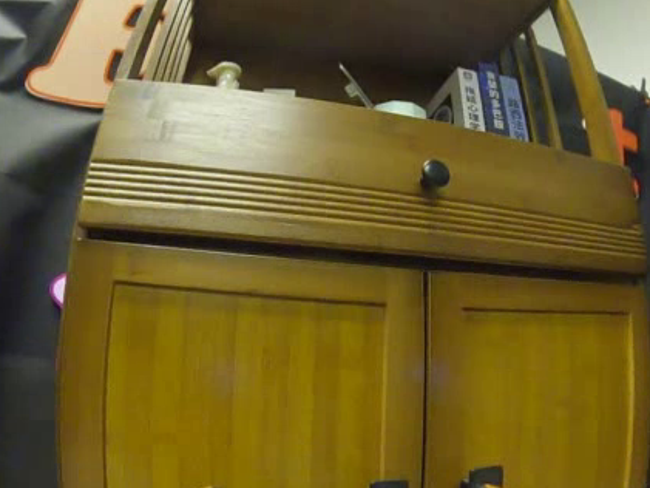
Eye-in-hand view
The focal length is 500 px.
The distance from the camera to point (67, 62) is 68.8 centimeters.
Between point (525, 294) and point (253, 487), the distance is 28.5 centimeters.
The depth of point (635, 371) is 40.9 centimeters.
